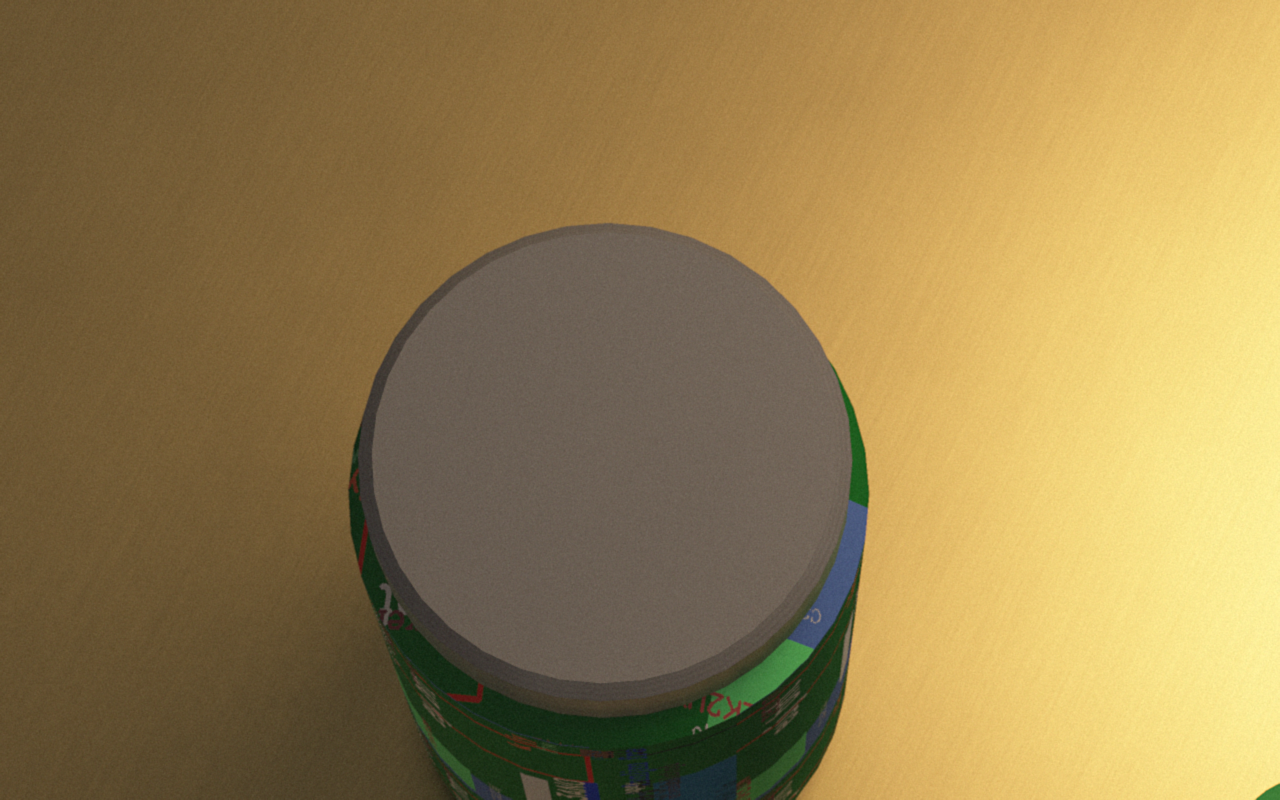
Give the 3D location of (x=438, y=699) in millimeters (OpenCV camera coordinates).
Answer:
(-28, 41, 587)

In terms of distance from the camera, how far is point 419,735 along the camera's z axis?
0.692 metres

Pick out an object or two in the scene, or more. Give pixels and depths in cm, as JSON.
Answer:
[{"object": "jar", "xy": [613, 523], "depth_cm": 56.2}]

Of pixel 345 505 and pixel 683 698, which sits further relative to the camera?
pixel 345 505

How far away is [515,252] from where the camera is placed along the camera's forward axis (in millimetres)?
572

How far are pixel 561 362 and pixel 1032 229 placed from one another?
0.544 ft

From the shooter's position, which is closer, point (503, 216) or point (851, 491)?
point (851, 491)

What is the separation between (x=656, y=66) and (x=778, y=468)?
0.566 ft

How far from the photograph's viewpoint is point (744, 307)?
0.569 metres

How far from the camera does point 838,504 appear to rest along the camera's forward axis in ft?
1.846

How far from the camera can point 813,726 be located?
25.10 inches

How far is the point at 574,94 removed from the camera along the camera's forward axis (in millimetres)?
721

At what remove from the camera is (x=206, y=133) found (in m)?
0.721

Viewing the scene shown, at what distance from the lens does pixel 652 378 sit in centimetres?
56.7

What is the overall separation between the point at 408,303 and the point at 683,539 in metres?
0.161

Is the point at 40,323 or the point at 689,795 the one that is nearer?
the point at 689,795

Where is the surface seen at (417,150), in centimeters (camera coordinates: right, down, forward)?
(-3.8, -4.2, 71.9)

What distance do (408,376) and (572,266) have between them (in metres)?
0.027
